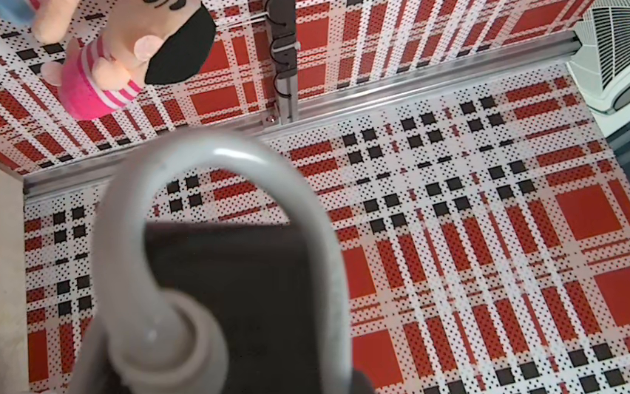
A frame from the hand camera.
The estimated depth of point (44, 241) from the camera is 812 millimeters.
Comparing point (456, 187) and point (419, 18), the more distant object is point (456, 187).
The distance from point (175, 79) to point (456, 187) is 524 millimeters.
Ranking point (175, 79) and point (437, 112) by depth, the farther comes out as point (437, 112).
Looking at point (496, 180) and point (246, 81), the camera sits closer to point (246, 81).
